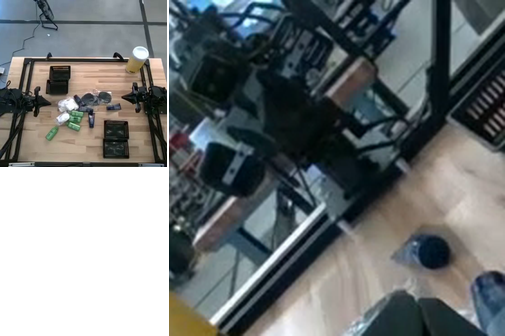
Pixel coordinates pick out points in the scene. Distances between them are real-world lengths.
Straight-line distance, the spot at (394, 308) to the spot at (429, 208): 20.3 in.
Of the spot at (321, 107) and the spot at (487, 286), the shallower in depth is the spot at (487, 286).
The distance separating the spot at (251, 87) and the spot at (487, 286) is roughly 12.8 in.
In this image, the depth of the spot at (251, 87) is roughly 23.2 in.
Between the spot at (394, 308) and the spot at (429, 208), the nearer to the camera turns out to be the spot at (394, 308).
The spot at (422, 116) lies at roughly 30.3 in from the camera.
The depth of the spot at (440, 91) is 29.7 in.
